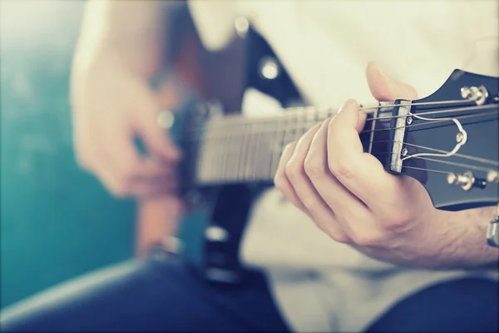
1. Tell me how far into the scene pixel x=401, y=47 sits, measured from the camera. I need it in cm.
73.5
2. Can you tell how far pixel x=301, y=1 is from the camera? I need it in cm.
81.3
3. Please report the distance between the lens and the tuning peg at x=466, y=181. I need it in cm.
54.4
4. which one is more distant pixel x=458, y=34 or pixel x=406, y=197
pixel x=458, y=34
